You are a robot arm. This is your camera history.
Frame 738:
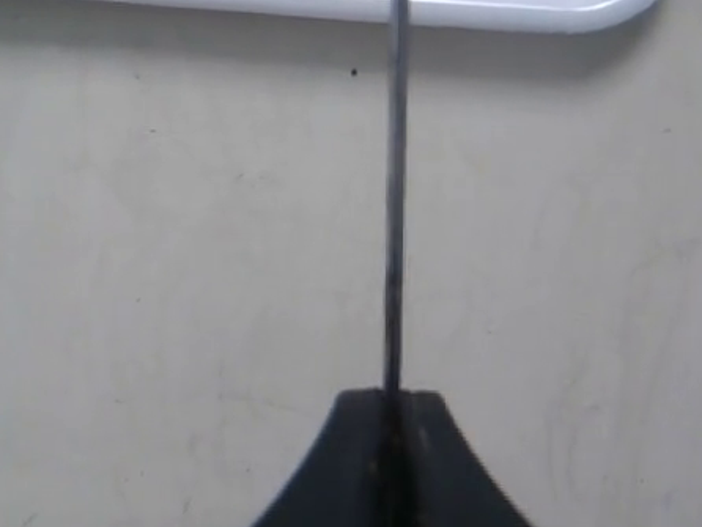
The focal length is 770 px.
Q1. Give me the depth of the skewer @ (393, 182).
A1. 8.6 inches

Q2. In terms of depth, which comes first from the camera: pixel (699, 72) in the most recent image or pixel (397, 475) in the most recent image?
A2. Pixel (397, 475) in the most recent image

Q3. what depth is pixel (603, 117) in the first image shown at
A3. 8.5 inches

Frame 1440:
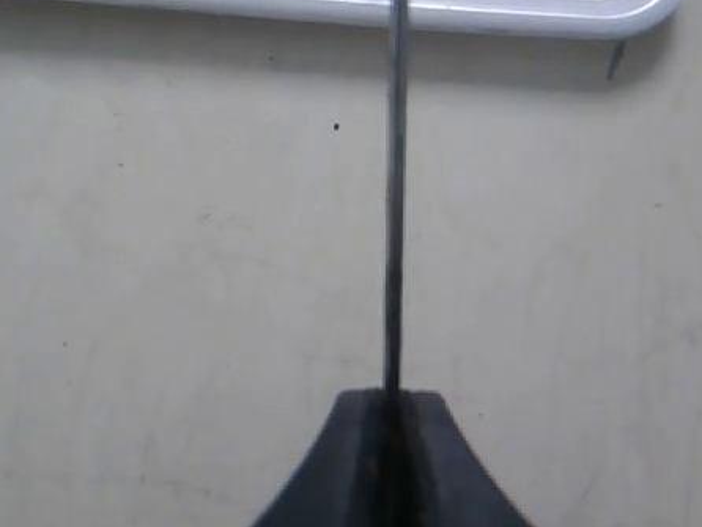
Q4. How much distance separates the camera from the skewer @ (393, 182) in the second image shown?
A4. 8.1 inches

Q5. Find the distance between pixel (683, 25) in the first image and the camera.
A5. 8.4 inches

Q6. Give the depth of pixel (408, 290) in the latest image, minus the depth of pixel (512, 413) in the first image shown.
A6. -1.4 inches

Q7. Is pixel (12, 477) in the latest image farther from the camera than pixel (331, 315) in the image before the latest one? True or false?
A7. False

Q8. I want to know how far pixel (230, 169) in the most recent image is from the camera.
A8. 8.1 inches

